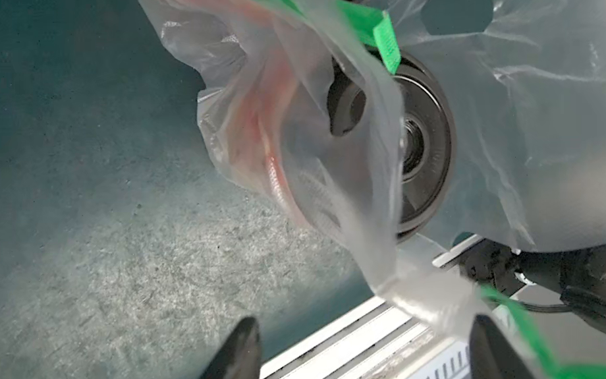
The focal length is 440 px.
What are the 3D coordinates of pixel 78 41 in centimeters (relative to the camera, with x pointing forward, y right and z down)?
(29.4, -14.2, -9.0)

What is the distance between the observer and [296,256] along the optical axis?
0.386 meters

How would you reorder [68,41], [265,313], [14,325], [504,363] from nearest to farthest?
[504,363] < [68,41] < [14,325] < [265,313]

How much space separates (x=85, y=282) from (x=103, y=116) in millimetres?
101

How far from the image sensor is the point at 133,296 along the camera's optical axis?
33.9 centimetres

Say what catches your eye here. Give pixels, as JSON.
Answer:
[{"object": "bag", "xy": [545, 96]}]

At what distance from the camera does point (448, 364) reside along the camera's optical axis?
0.475m

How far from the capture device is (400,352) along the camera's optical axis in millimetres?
447

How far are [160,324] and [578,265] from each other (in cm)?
36.6

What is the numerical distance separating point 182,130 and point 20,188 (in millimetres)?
97

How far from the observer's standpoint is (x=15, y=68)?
28.5cm

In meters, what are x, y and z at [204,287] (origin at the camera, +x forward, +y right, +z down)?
(0.359, -0.069, 0.063)

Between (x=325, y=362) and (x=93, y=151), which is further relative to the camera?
(x=325, y=362)

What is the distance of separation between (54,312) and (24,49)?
0.507 feet

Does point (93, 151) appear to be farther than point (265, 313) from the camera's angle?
No

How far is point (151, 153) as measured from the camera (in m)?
0.325

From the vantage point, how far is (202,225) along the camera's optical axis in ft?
1.146

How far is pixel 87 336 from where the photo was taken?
1.093 feet
